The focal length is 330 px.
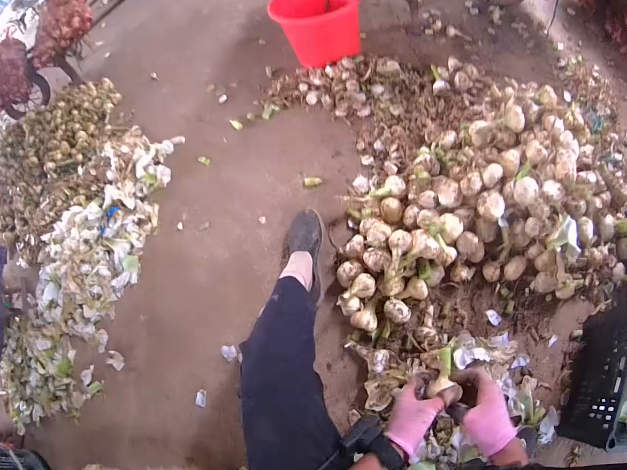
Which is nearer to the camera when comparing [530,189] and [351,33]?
[530,189]

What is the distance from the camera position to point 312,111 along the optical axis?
0.988 meters

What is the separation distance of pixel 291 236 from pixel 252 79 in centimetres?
69.1

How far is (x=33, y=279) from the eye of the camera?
99.4cm

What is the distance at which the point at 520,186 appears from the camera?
57.8cm

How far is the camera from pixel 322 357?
28.34 inches

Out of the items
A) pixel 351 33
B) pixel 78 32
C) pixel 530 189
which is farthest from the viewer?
pixel 78 32

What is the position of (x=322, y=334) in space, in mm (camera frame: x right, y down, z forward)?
(25, 234, 748)

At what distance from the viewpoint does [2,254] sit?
0.773m

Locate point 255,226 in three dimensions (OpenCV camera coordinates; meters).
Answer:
(-0.157, -0.022, 0.878)

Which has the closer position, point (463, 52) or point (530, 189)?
point (530, 189)

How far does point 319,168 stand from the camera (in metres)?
0.900

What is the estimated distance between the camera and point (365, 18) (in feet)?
3.757

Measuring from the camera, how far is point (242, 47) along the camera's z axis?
4.050ft

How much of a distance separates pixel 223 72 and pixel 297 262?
90.4 centimetres

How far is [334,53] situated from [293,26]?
0.555 ft

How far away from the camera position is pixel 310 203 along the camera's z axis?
2.836 feet

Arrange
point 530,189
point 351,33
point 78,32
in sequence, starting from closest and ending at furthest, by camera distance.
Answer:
point 530,189, point 351,33, point 78,32

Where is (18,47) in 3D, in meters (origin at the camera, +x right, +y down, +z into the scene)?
(-1.785, -1.148, 1.144)

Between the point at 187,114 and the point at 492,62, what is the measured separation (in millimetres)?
1156

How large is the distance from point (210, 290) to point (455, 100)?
2.926 ft

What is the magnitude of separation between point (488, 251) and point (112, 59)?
2132mm
